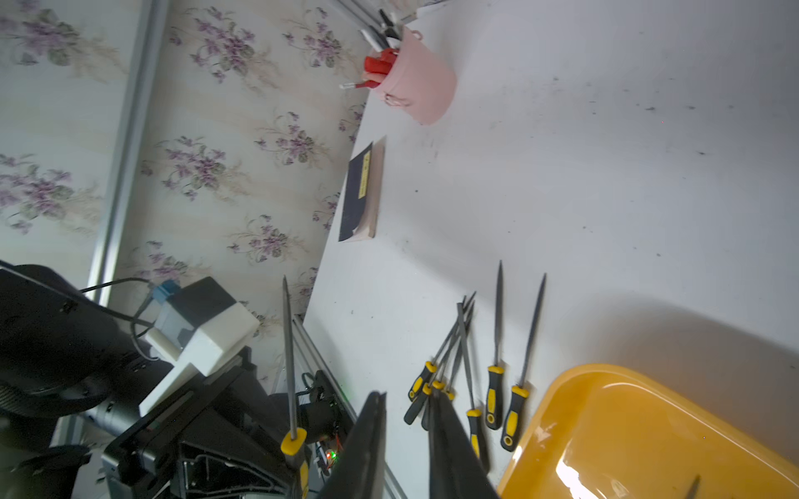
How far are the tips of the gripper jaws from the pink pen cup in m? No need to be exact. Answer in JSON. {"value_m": 0.42}
